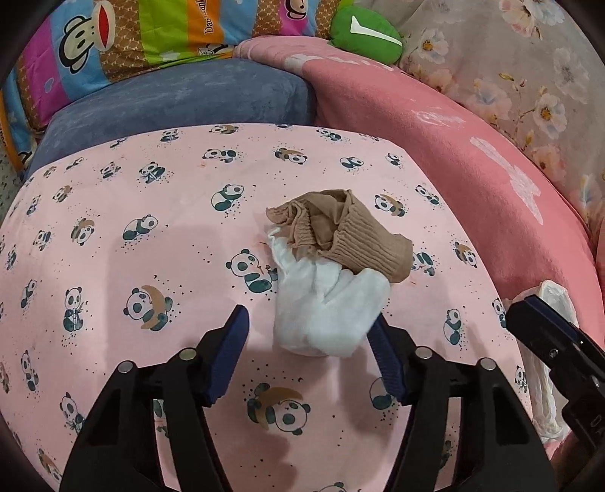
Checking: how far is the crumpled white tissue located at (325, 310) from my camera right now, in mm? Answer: Looks like 109 mm.
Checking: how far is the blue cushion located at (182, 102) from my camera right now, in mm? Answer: Looks like 336 mm.
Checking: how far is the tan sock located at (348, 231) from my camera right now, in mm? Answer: Looks like 129 mm.
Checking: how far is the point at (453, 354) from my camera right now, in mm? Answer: Looks like 143 mm.
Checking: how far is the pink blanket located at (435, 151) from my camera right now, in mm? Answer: Looks like 333 mm.
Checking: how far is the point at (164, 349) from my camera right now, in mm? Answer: Looks like 110 mm.
